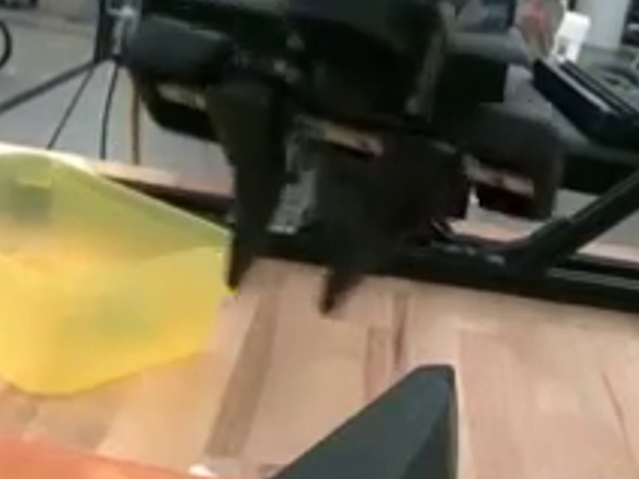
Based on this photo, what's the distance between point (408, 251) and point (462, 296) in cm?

5.7 cm.

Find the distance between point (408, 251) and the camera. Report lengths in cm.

75.0 cm.

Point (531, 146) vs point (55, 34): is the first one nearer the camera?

Yep.

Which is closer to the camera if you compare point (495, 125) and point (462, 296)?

Point (495, 125).

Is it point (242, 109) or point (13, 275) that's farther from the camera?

Point (13, 275).

